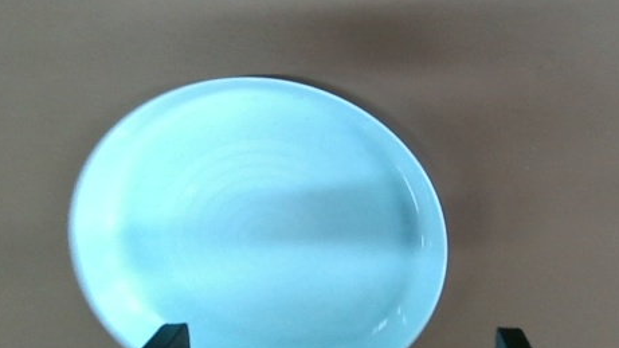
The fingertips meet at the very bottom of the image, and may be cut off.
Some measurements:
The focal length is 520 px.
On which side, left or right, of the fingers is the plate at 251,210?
left
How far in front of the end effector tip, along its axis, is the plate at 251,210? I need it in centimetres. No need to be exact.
11 centimetres
